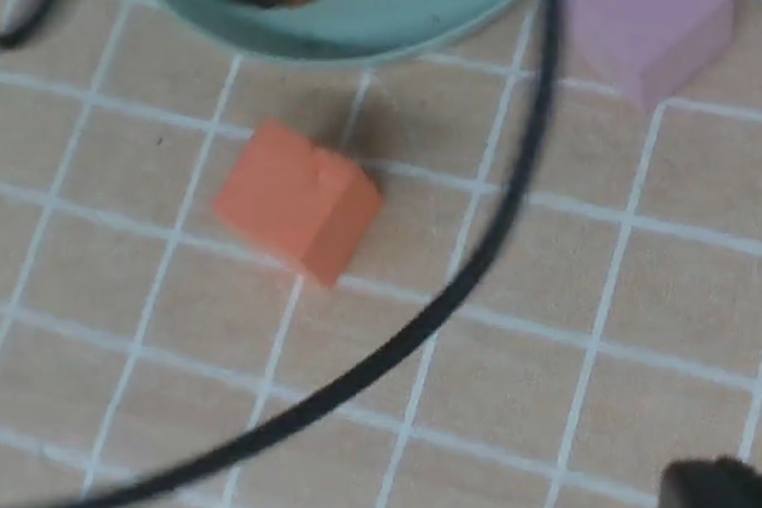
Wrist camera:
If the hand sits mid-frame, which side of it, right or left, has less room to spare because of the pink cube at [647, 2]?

right

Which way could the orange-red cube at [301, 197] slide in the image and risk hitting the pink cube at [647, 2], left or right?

right

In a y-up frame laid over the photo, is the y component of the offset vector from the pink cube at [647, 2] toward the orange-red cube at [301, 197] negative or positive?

negative

